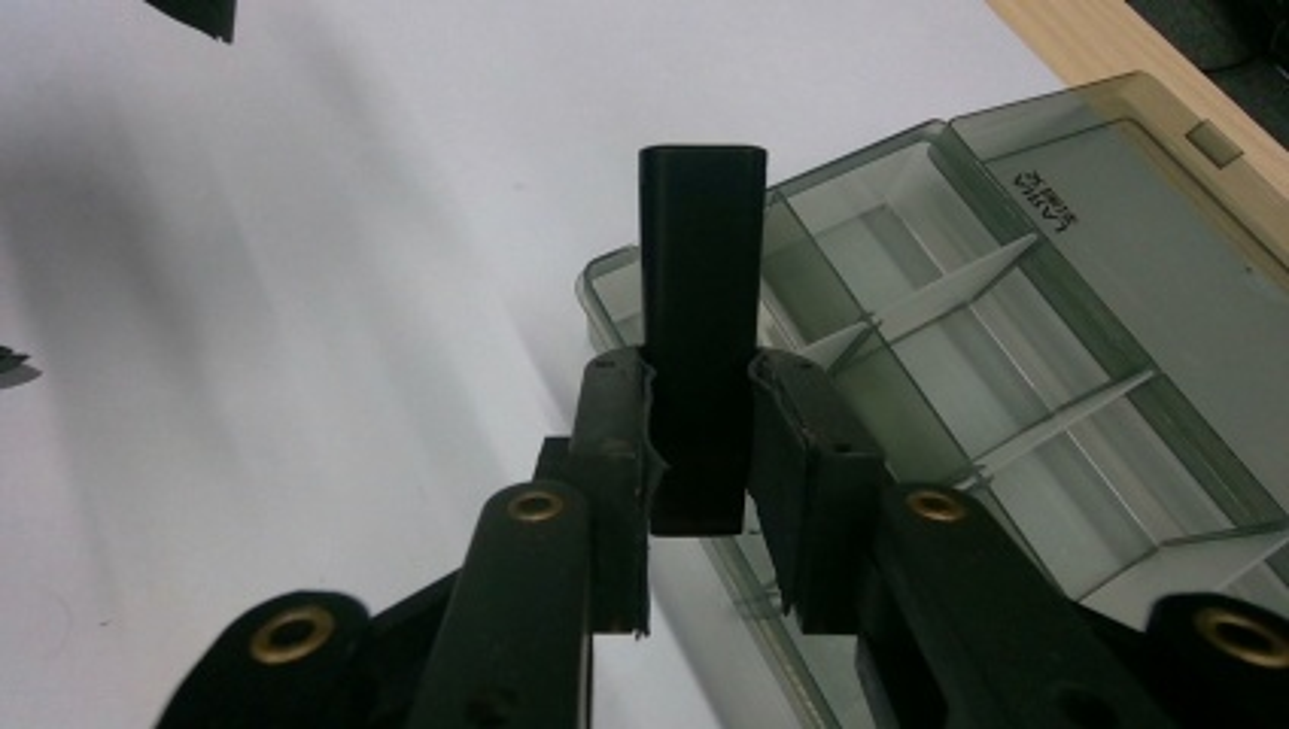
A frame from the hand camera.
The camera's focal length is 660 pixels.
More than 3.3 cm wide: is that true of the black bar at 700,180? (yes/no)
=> no
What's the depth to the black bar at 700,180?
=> 8 cm
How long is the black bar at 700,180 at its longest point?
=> 6 cm
